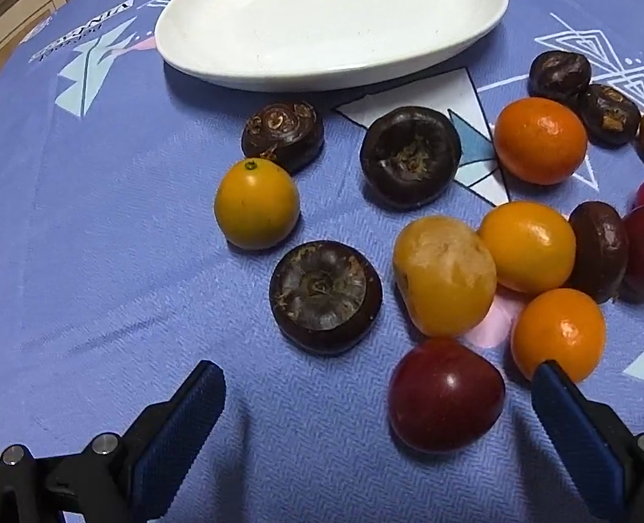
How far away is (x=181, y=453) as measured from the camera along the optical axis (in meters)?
0.084

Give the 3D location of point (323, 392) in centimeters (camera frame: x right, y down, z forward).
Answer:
(0.0, 4.9, 13.7)

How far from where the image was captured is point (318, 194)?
0.579ft

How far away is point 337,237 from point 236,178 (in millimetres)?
51

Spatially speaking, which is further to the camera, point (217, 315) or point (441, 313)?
point (217, 315)

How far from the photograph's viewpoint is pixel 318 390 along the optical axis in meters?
0.138

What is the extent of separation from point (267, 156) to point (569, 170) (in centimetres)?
13.9

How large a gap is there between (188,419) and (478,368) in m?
0.084

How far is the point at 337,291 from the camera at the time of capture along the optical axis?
0.433ft

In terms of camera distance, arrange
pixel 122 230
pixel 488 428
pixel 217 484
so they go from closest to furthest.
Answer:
pixel 488 428 < pixel 217 484 < pixel 122 230

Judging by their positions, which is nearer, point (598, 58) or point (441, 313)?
point (441, 313)

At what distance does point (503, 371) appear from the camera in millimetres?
128

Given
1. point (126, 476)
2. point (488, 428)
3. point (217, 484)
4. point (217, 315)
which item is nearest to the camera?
point (126, 476)

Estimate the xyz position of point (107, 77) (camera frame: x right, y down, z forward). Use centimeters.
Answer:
(-19.0, -15.3, 25.8)

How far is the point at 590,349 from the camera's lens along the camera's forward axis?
100 millimetres

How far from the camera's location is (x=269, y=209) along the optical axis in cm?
14.5

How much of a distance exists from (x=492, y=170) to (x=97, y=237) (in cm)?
21.4

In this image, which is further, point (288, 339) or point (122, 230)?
point (122, 230)

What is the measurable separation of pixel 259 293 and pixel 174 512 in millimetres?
103

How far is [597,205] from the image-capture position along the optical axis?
0.378 feet

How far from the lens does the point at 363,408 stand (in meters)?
0.132

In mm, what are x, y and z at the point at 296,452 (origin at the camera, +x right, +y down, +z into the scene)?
(-11, 71, 128)

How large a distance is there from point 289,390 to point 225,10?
0.953 feet
